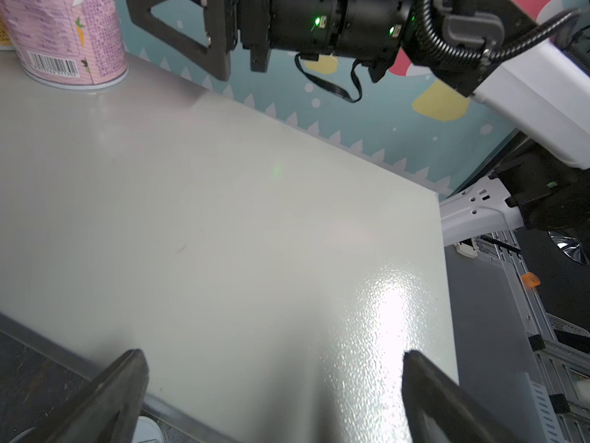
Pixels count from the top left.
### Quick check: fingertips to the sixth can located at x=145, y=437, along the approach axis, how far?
Still 105mm.

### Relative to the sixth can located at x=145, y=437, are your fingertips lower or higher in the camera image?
The fingertips are higher in the camera image.

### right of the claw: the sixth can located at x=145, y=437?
No.

